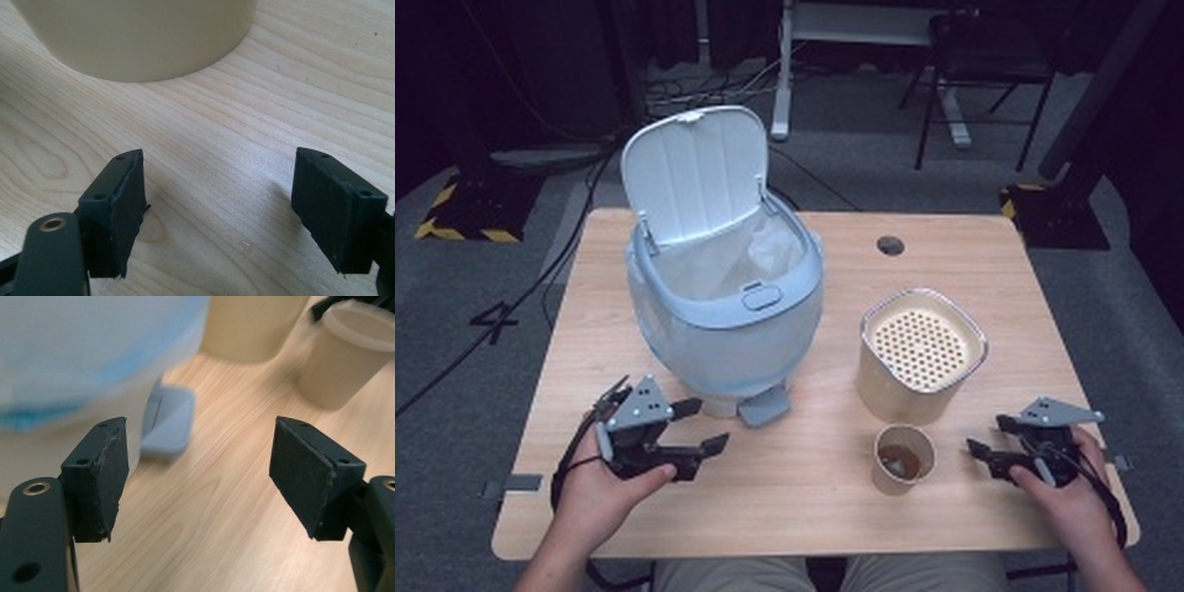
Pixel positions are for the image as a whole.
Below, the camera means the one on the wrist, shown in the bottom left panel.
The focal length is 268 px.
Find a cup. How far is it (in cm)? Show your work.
Pixel: (354, 354)
Endpoints: (321, 320), (371, 376)
Span in pixels = sqrt((371 - 321)**2 + (376 - 320)**2) = 75 px
True span ~ 6.9 cm
Distance = focal length * true span / span in pixels = 268 * 6.9 / 75 = 24.7 cm
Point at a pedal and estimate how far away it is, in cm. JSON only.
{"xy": [168, 419], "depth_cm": 20.5}
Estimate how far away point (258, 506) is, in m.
0.20
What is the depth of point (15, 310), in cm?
6.7
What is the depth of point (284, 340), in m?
0.32
